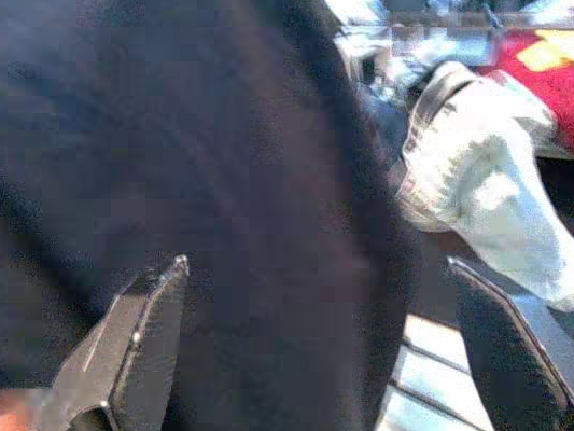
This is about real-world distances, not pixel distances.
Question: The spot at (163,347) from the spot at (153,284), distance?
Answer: 13 mm or so.

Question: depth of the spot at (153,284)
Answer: About 92 mm from the camera.

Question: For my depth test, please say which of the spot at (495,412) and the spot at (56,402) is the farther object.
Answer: The spot at (495,412) is farther.

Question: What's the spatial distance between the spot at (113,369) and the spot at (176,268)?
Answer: Best guess: 33 mm.

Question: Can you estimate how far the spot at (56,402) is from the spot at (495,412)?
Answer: Best guess: 82 mm.

